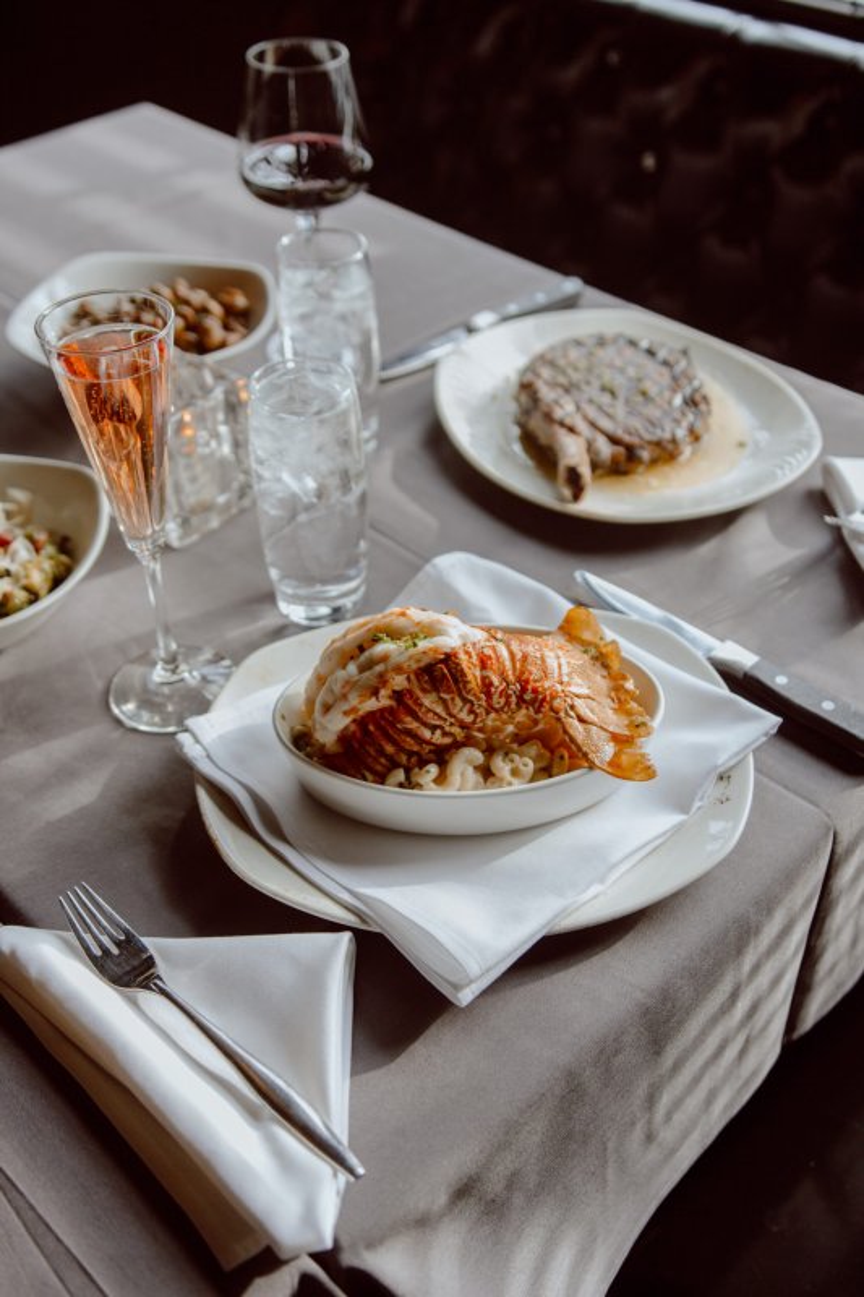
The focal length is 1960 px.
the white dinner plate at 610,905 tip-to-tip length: 26.2 cm.
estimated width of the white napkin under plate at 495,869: 24.7 cm.
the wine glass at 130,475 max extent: 22.3 cm.
